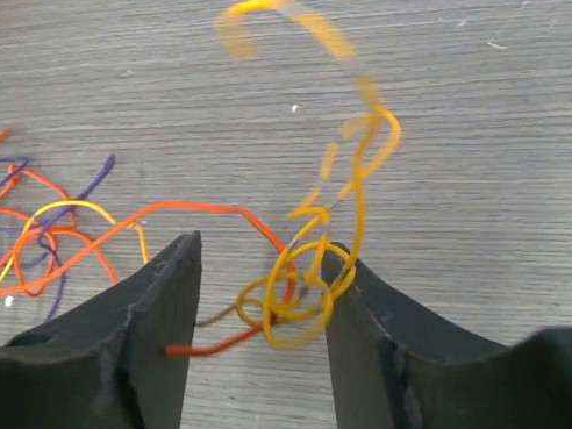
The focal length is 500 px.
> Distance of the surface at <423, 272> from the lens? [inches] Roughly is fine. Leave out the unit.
9
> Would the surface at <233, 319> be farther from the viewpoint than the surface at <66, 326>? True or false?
true
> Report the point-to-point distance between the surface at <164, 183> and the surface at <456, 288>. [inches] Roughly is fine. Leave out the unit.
6
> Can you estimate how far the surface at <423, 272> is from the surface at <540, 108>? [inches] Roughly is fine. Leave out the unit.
3
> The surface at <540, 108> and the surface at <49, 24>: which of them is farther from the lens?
surface at <49, 24>
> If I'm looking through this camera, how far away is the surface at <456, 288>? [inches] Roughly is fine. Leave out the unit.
8
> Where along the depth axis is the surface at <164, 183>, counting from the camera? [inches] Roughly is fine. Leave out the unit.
10
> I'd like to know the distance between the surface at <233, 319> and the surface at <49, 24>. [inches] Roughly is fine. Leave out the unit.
8
